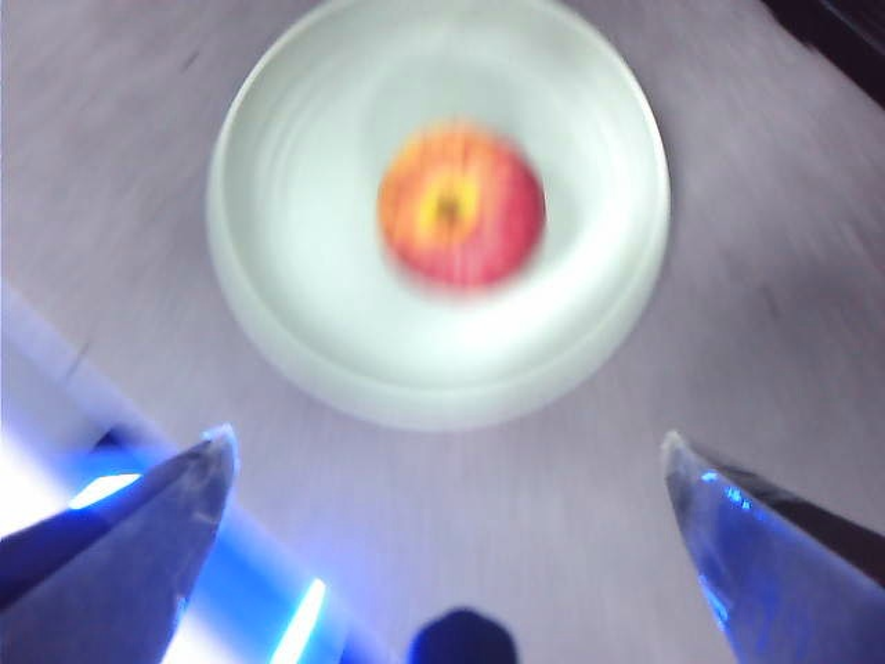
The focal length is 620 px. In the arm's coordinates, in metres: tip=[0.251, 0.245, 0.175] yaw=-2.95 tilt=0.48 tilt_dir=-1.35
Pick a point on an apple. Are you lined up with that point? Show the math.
Apple: at (459, 192)
Spot straight below the gripper: (455, 421)
Gap right in the image ≈ 0.001 m
Gap up in the image ≈ 0.087 m
Image right, in the arm's axes = (cos(yaw), sin(yaw)) = (cos(-2.95), sin(-2.95)) = (-0.982, -0.190)
Image up, in the arm's axes = (-sin(yaw), cos(yaw)) = (0.190, -0.982)
Move = gap right × image right + gap up × image up = 0.001 × (-0.982, -0.190) + 0.087 × (0.190, -0.982) = (0.016, -0.086) m
New position = tip + move = (0.251, 0.245) + (0.016, -0.086) = (0.267, 0.159) m
Length of the move = √(0.016² + (-0.086)²) = 0.087 m
Lined up (within 0.02 m)? 0.087 ≥ 0.02, so no
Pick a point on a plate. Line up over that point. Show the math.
Plate: at (401, 353)
Spot straight below the gripper: (455, 421)
Gap right in the image ≈ -0.025 m
Gap up in the image ≈ 0.032 m
Image right, in the arm's axes = (cos(yaw), sin(yaw)) = (cos(-2.95), sin(-2.95)) = (-0.982, -0.190)
Image up, in the arm's axes = (-sin(yaw), cos(yaw)) = (0.190, -0.982)
Move = gap right × image right + gap up × image up = -0.025 × (-0.982, -0.190) + 0.032 × (0.190, -0.982) = (0.031, -0.027) m
New position = tip + move = (0.251, 0.245) + (0.031, -0.027) = (0.282, 0.218) m
Length of the move = √(0.031² + (-0.027)²) = 0.041 m
Lined up already (within 0.02 m)? 0.041 ≥ 0.02, so no
